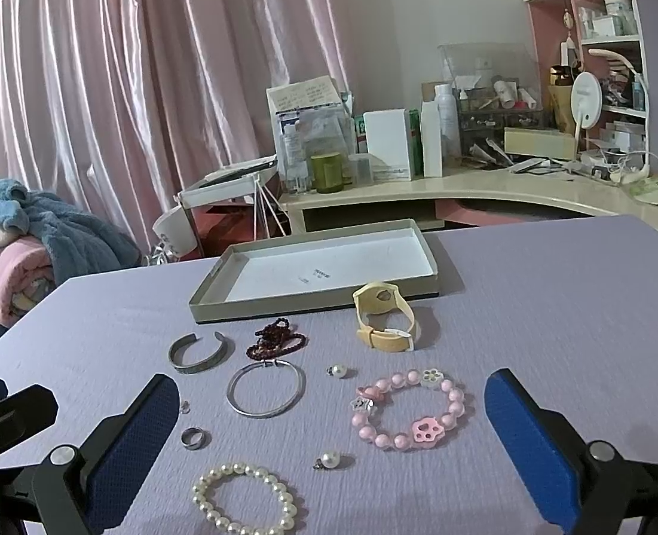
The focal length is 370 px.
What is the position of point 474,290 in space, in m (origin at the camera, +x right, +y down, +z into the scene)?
(0.165, 0.026, 0.398)

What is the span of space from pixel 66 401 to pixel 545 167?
113.5 cm

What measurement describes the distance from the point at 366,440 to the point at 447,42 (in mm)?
1253

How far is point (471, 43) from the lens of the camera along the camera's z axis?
3.339 ft

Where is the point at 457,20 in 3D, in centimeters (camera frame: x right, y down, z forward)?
(43.8, -85.0, 100.3)

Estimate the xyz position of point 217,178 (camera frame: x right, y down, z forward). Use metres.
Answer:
(-0.315, -0.252, 0.993)

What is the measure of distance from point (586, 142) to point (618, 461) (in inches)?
44.28

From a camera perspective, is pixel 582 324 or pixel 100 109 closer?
pixel 582 324

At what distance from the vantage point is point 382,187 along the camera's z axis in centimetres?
90.0

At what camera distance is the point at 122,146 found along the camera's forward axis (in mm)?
1116

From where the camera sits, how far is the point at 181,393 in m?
0.321

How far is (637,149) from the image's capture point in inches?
27.46

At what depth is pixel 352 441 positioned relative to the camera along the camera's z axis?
0.815ft

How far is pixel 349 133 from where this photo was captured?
3.019 feet

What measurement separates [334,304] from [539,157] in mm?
854

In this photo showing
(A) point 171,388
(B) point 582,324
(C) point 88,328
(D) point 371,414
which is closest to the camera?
(A) point 171,388

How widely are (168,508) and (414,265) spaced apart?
15.43 inches

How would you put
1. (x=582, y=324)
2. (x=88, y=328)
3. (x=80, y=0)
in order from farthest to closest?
(x=80, y=0) > (x=88, y=328) > (x=582, y=324)

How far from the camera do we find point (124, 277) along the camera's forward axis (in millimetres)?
630

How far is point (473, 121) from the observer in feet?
3.323

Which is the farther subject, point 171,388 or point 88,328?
point 88,328

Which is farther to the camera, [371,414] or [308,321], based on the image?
[308,321]

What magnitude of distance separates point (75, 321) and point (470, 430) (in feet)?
1.912
